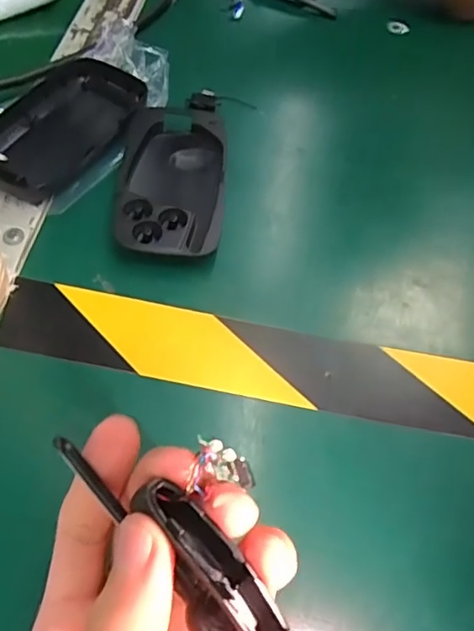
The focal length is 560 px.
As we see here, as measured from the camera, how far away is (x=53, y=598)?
0.166 metres

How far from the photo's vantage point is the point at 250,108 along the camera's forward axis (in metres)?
0.567

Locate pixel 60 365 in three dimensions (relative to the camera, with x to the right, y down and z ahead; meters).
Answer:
(-0.079, 0.022, 0.244)

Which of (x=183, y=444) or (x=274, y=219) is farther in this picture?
(x=274, y=219)

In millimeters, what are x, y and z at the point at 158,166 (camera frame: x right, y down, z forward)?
(-44, -83, 311)

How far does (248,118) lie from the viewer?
579 mm

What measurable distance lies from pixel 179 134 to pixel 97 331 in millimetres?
136

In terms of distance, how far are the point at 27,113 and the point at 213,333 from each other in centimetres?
18.5

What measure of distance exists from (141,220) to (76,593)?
6.80 inches

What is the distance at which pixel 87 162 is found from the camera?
0.310m

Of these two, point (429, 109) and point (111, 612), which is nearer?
point (111, 612)

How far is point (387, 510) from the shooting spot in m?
0.226

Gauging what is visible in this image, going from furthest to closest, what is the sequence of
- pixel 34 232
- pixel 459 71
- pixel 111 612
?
pixel 459 71 → pixel 34 232 → pixel 111 612

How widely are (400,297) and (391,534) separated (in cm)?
54.1

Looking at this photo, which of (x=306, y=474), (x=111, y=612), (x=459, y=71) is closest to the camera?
(x=111, y=612)

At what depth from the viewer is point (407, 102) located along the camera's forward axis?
507 mm

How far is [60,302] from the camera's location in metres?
0.264

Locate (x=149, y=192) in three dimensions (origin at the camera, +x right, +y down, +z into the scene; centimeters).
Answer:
(-4.6, -6.5, 29.3)

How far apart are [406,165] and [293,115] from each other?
0.417 ft

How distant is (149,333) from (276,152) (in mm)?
414

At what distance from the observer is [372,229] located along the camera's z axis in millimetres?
675

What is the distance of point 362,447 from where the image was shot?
23.9cm

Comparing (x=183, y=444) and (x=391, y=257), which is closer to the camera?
(x=183, y=444)
